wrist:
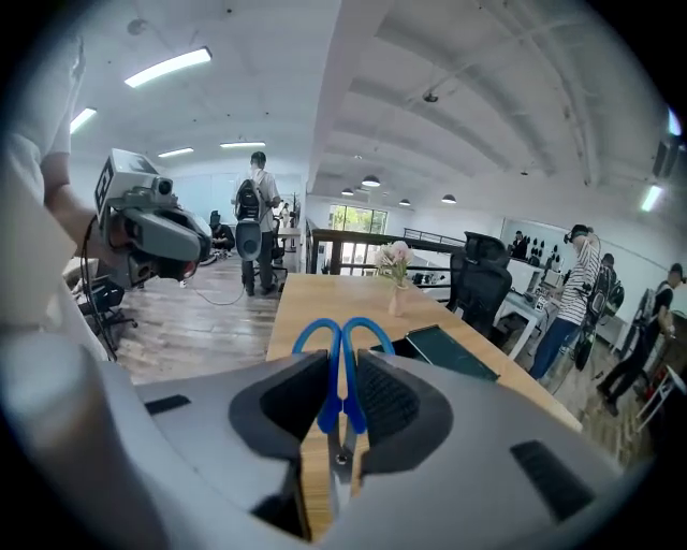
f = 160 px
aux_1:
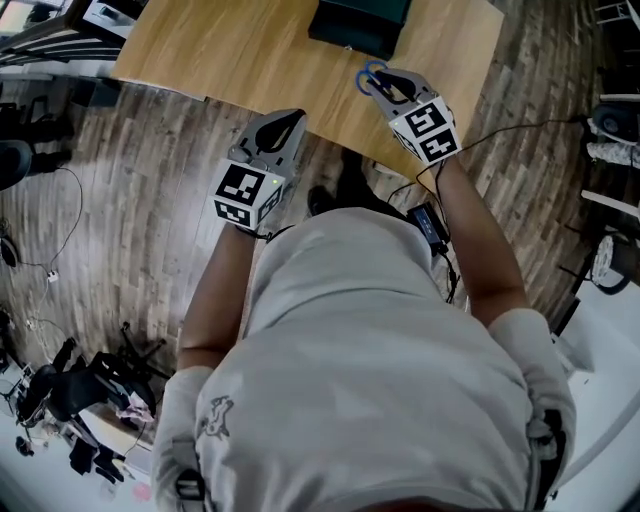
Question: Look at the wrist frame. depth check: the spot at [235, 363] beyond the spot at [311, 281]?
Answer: Yes

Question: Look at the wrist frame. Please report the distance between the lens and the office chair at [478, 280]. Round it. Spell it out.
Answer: Eighty-four centimetres

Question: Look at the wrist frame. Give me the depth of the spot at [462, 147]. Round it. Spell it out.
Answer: Three hundred eighteen centimetres

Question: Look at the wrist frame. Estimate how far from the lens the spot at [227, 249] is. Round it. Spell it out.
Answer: Three hundred sixty-one centimetres

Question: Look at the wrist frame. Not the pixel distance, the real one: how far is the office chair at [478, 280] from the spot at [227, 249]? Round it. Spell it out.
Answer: Four hundred seventy-six centimetres

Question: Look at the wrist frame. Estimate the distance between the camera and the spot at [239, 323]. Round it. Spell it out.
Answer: One hundred fifty-three centimetres

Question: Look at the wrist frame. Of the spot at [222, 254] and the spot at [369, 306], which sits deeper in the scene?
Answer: The spot at [222, 254]

